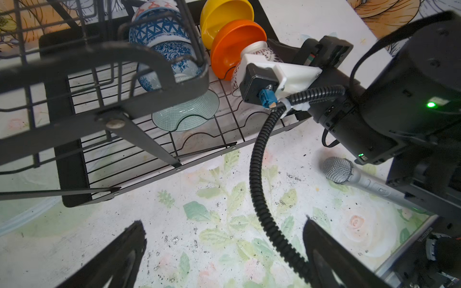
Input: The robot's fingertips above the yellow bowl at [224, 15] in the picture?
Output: No.
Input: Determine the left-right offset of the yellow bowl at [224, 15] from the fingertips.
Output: Right by 4 mm.
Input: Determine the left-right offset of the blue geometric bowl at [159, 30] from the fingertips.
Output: Left by 94 mm.
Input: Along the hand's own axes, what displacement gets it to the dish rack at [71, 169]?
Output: Left by 232 mm, down by 63 mm and forward by 143 mm.
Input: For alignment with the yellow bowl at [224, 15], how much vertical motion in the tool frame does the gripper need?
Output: Up by 147 mm.
